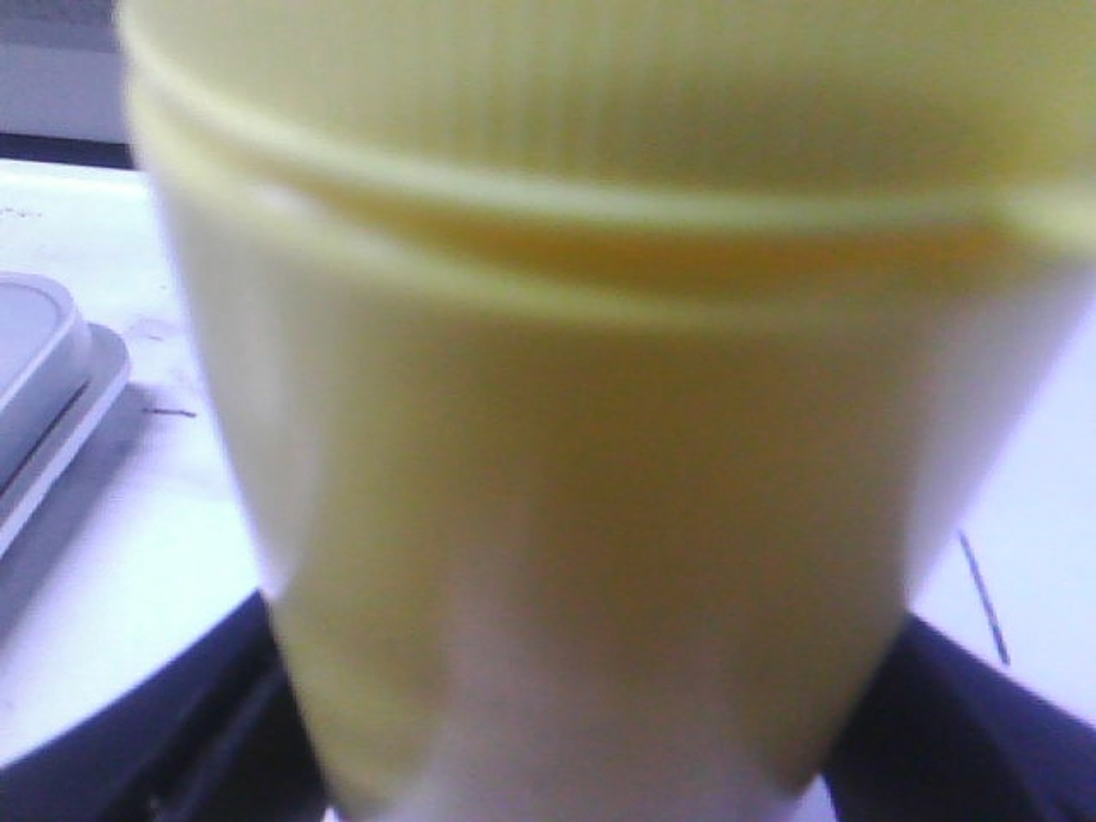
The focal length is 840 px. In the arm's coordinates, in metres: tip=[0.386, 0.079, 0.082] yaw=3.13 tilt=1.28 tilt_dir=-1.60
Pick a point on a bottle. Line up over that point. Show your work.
Bottle: pixel (583, 394)
Where the gripper would land: (564, 623)
Offset right in the image ≈ -0.001 m
Offset up in the image ≈ -0.011 m (measured parallel to the ground, though from here the point appears above the landing spot)
Image right, in the arm's axes = (cos(yaw), sin(yaw)) = (cos(3.13), sin(3.13)) = (-1.000, 0.012)
Image up, in the arm's axes = (-sin(yaw), cos(yaw)) = (-0.012, -1.000)
Move = offset right × image right + offset up × image up = -0.001 × (-1.000, 0.012) + (-0.011) × (-0.012, -1.000) = (0.001, 0.011) m
New position = tip + move = (0.386, 0.079) + (0.001, 0.011) = (0.387, 0.090) m
Length of the move = √(0.001² + 0.011²) = 0.011 m
Lined up to begin with (within 0.02 m)? 0.011 < 0.02, so yes
